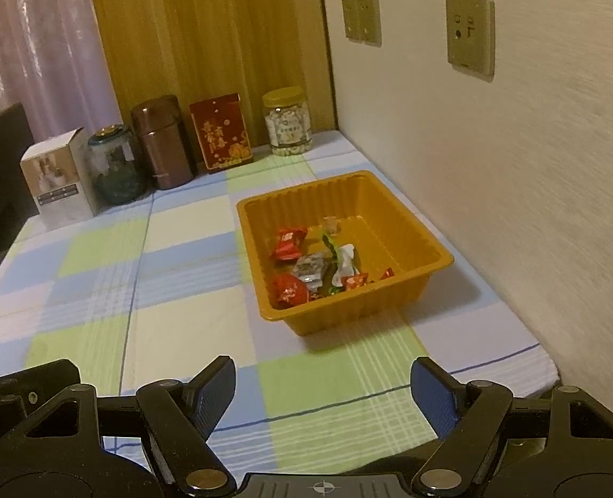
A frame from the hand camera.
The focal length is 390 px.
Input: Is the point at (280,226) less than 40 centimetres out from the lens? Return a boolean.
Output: False
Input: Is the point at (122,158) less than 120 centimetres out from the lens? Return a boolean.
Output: True
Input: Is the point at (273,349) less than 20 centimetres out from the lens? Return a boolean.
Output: False
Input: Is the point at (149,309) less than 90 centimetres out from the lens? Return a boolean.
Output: True
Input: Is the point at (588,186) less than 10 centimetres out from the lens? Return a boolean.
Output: False
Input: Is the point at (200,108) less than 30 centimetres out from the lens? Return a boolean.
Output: False
